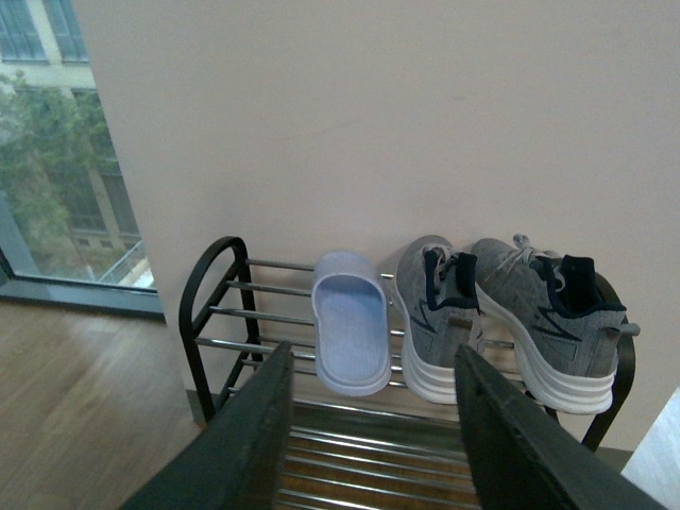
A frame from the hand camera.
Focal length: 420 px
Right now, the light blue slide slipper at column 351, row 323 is 39.8 centimeters from the gripper tips.
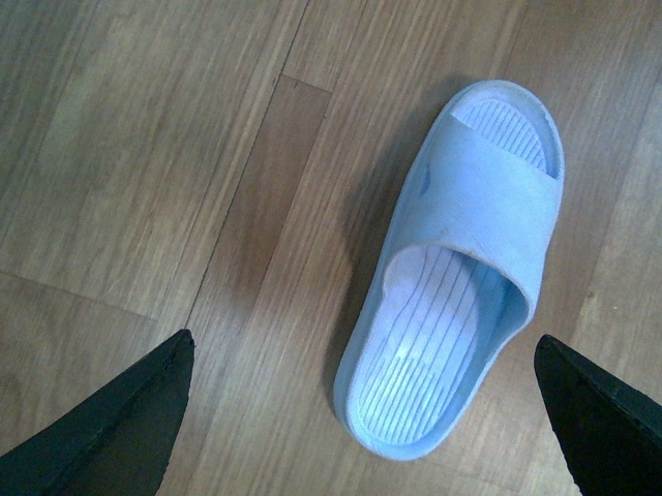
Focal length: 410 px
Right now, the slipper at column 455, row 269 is 17.5 centimeters from the gripper tips.
